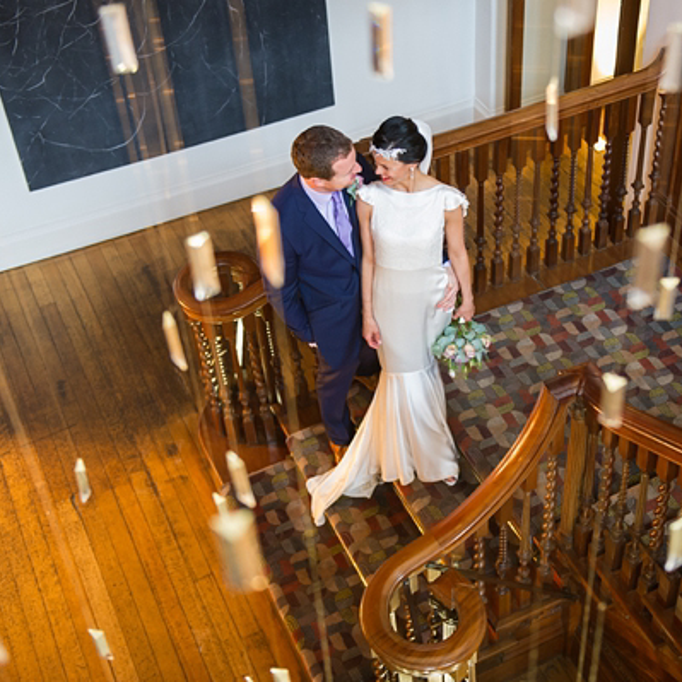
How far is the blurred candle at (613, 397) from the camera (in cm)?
335.5
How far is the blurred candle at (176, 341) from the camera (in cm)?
572.7
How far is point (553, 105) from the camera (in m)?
4.46
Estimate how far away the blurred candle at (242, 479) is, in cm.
482.4
